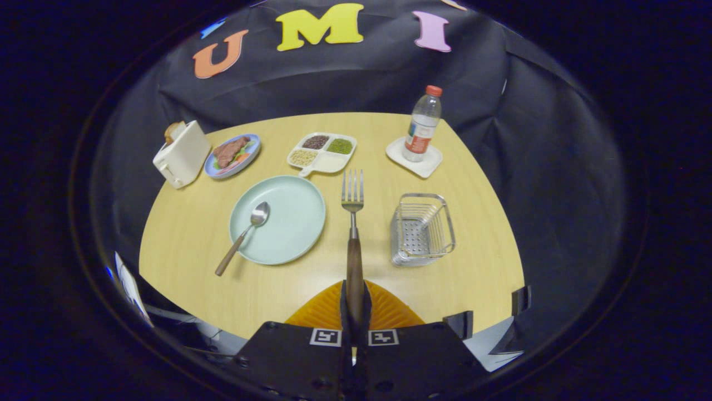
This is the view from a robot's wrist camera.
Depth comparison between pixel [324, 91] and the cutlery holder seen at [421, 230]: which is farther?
pixel [324, 91]
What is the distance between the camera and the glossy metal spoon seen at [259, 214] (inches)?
12.8
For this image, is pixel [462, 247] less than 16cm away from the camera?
no
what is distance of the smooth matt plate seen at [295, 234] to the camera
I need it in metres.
0.314
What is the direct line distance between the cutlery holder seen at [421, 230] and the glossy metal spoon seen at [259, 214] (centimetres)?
32.4
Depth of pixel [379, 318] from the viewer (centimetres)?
8.0
